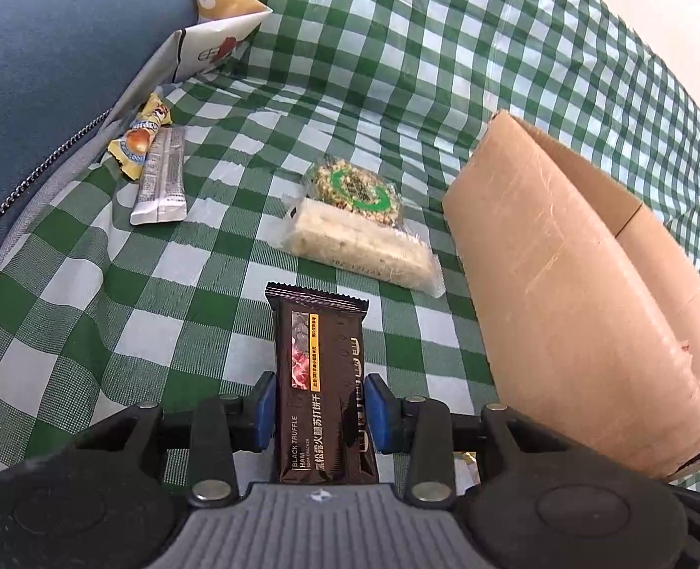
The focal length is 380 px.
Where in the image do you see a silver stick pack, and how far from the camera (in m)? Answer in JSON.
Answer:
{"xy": [161, 177], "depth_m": 0.255}

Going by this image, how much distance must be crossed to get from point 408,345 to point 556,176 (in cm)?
16.3

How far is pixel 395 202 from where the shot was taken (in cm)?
33.0

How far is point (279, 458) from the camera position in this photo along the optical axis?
0.12 metres

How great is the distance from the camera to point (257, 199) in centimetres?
29.5

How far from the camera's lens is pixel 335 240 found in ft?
0.85

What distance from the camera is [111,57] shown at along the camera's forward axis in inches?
8.76

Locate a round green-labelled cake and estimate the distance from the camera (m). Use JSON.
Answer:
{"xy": [353, 192], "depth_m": 0.311}

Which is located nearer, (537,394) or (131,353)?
(131,353)

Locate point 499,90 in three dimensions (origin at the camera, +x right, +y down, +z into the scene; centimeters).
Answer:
(25.6, -32.6, 53.3)

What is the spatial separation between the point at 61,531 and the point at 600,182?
0.52 m

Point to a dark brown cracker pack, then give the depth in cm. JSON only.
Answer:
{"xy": [321, 387], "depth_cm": 14.6}

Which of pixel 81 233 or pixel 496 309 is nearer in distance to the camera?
pixel 81 233

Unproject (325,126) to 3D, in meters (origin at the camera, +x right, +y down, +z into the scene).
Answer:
(-0.028, -0.200, 0.441)

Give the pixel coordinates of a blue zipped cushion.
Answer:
(33, 82)

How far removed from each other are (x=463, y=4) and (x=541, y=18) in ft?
0.50

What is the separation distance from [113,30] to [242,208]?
7.99 inches

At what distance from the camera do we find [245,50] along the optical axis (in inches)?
17.92

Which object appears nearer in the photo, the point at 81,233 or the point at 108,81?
the point at 81,233

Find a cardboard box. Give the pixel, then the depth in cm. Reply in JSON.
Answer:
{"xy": [559, 278], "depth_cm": 21.5}

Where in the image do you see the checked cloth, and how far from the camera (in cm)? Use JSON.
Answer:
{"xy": [82, 278], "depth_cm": 16.3}

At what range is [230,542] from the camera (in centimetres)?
4.7

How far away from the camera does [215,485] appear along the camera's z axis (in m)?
0.06
